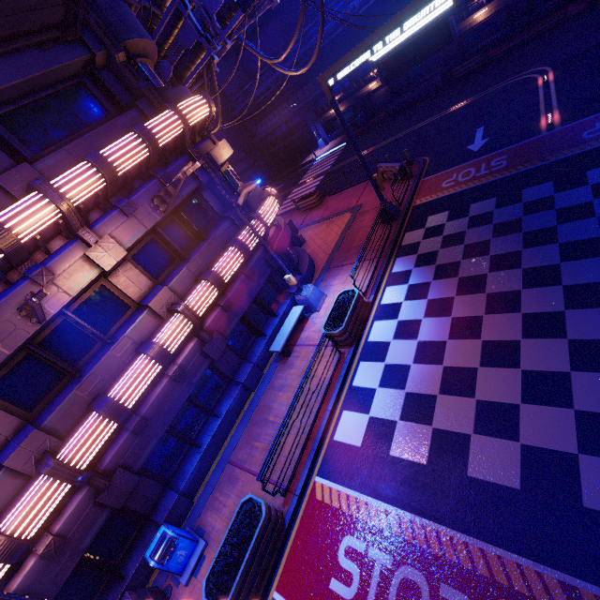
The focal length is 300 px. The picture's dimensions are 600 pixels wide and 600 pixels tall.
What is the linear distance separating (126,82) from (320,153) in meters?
30.4

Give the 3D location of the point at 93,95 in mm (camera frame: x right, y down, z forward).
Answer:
(-6815, -6753, 9891)

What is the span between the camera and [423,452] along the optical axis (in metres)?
7.36

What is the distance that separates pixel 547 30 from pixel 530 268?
25.0m

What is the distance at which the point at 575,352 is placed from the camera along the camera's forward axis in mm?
6969

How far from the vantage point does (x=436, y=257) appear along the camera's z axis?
39.3 feet

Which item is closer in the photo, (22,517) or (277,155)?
(22,517)

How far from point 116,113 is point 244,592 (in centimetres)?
1435

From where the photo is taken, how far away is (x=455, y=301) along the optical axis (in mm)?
9953

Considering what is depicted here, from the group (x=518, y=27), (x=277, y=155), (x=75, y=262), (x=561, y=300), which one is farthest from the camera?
(x=277, y=155)

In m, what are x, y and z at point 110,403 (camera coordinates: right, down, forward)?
(-5.08, 2.77, 8.02)

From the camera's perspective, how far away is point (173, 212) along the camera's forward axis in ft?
36.9

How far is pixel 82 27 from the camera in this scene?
9.13 m

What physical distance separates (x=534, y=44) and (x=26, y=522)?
36119 millimetres

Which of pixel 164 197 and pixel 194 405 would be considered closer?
pixel 164 197

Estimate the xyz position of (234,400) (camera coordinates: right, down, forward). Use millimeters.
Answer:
(-2571, 3976, 11836)

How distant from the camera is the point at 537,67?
61.3 feet

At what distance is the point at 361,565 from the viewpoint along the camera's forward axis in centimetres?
651

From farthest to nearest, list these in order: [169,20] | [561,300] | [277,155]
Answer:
[277,155] > [169,20] > [561,300]

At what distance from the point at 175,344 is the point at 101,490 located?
4.29m

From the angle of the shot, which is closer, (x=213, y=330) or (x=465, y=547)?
(x=465, y=547)

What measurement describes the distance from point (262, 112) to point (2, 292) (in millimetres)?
43153

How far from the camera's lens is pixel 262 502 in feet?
25.3
